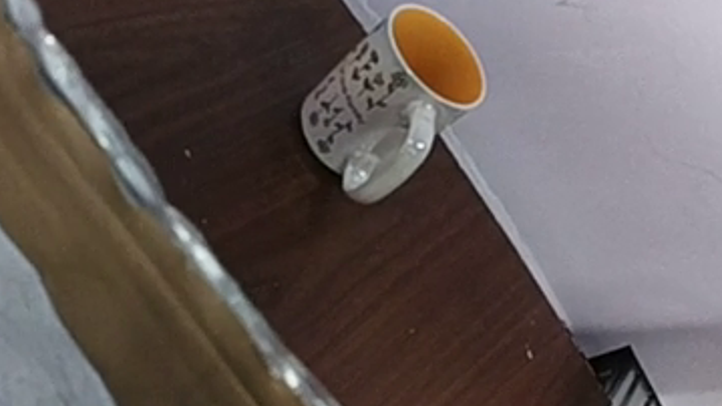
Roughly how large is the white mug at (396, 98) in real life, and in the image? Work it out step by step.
Actual size: about 14.0 cm
Endpoints: (328, 167), (460, 35)
Size in pixels = sqrt((460 - 328)^2 + (167 - 35)^2) = 187 px
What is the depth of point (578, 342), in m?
0.699
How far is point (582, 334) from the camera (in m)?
0.693
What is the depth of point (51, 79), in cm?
7.8
